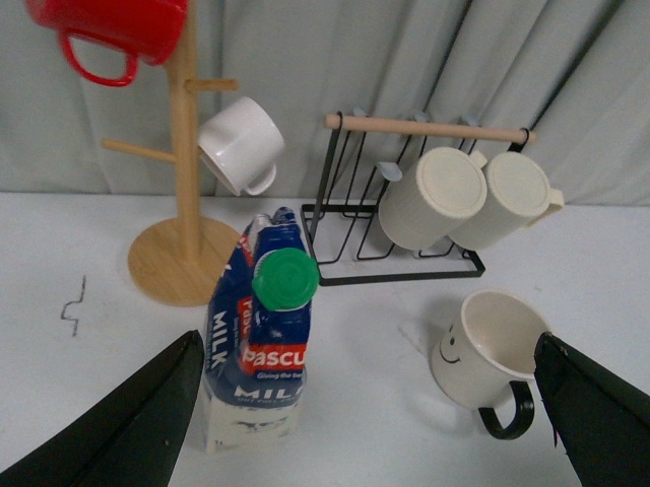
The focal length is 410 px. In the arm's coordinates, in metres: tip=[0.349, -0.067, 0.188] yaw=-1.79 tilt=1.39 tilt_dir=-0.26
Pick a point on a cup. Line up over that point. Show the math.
Cup: at (240, 141)
Spot straight below the gripper: below the picture
Offset right in the picture ~ -0.065 m
Offset up in the picture ~ 0.269 m
Picture right, in the arm's axes = (cos(yaw), sin(yaw)) = (cos(-1.79), sin(-1.79)) = (-0.217, -0.976)
Picture up, in the arm's axes = (-sin(yaw), cos(yaw)) = (0.976, -0.217)
Move = offset right * picture right + offset up * picture up = -0.065 * (-0.217, -0.976) + 0.269 * (0.976, -0.217) = (0.277, 0.005) m
Target = tip + move = (0.349, -0.067) + (0.277, 0.005) = (0.626, -0.062) m
Distance to move = sqrt(0.277**2 + 0.005**2) = 0.277 m
Lined up before moving (within 0.02 m)? 0.277 >= 0.02, so no
